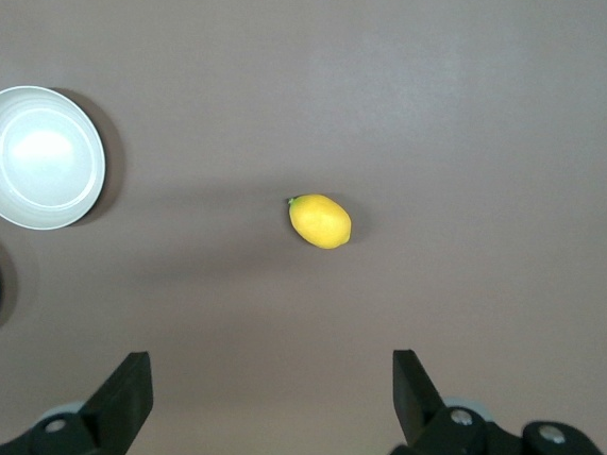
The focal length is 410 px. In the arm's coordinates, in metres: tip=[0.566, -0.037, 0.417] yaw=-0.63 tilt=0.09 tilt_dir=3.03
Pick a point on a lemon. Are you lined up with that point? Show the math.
Lemon: at (320, 220)
Going straight down, the gripper lands at: (312, 207)
Offset right in the image ~ 0.011 m
Offset up in the image ~ -0.017 m
Image right, in the arm's axes = (cos(yaw), sin(yaw)) = (cos(-0.63), sin(-0.63)) = (0.808, -0.589)
Image up, in the arm's axes = (-sin(yaw), cos(yaw)) = (0.589, 0.808)
Move = offset right * image right + offset up * image up = 0.011 * (0.808, -0.589) + (-0.017) * (0.589, 0.808) = (-0.001, -0.020) m
Target = tip + move = (0.566, -0.037) + (-0.001, -0.020) = (0.565, -0.057) m
Length of the move = sqrt((-0.001)**2 + (-0.020)**2) = 0.02002 m
Lined up (within 0.02 m)? 0.02002 >= 0.02, so no
